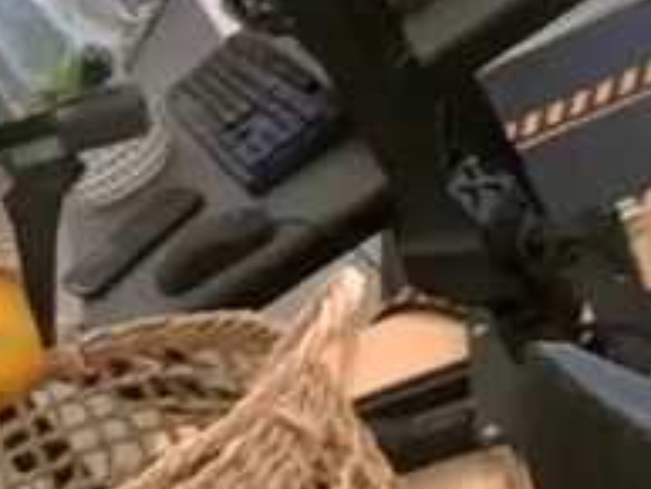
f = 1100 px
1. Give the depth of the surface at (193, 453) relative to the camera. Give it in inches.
~18.7 in
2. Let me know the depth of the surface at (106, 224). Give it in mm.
~1234 mm
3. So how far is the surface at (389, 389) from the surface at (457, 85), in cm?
~28.1 cm
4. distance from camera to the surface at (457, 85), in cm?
~94.6 cm
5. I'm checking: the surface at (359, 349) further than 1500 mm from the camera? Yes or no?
no
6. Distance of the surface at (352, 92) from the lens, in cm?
~63.8 cm
